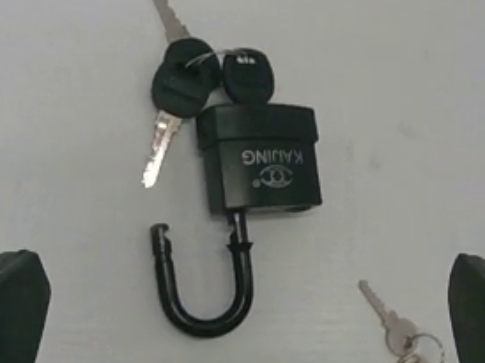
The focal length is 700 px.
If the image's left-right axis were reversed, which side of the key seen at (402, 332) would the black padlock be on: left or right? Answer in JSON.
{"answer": "right"}
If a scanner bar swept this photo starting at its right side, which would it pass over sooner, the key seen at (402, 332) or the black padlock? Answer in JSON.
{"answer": "the key"}
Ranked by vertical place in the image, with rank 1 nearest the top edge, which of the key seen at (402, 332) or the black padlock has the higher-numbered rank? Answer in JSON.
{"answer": "the key"}
